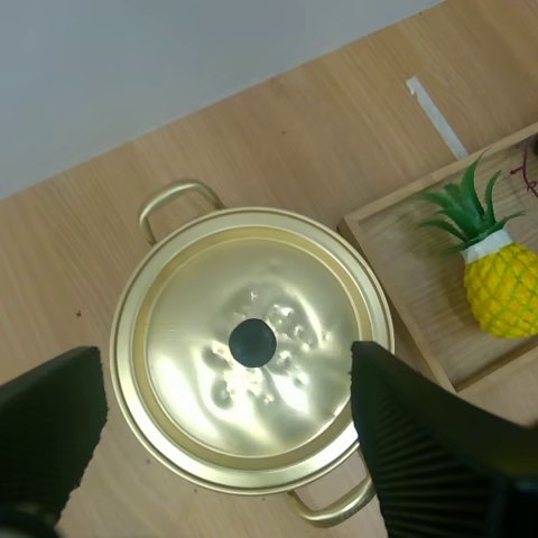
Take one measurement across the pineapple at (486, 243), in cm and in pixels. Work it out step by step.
True size ≈ 12.3 cm
Opposite edges: (452, 183), (536, 332)
Apparent size = √((536 - 452)² + (332 - 183)²) = 171 px
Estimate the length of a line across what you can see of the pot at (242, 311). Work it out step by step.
True size ≈ 17.1 cm
Opposite edges: (213, 489), (301, 216)
Apparent size = √((301 - 213)² + (489 - 216)²) = 287 px
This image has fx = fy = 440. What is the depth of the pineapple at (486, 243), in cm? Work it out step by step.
Depth = focal length · true size / apparent size = 440 · 12.3 / 171 = 31.6 cm
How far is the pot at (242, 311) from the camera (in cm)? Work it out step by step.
Depth = focal length · true size / apparent size = 440 · 17.1 / 287 = 26.2 cm
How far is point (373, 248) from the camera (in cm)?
34.9
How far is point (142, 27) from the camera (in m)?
0.27
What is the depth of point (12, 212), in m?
0.35
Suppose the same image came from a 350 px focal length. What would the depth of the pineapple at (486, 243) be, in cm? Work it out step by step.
Depth = focal length · true size / apparent size = 350 · 12.3 / 171 = 25.2 cm
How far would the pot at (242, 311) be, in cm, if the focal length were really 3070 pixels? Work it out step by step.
Depth = focal length · true size / apparent size = 3070 · 17.1 / 287 = 182.9 cm
